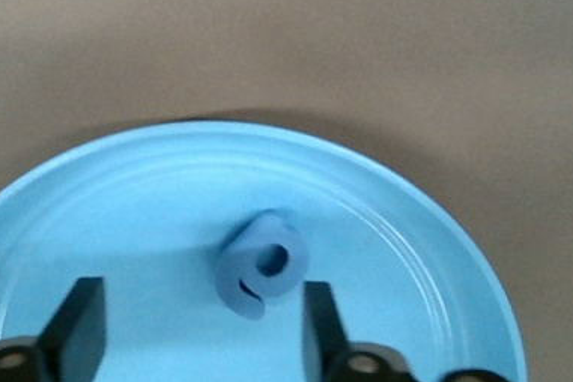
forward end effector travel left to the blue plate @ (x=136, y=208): 3 cm.
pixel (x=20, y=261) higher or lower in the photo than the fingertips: Higher.
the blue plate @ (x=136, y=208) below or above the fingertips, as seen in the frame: Above.
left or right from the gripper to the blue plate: Left.
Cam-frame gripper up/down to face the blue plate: Up.
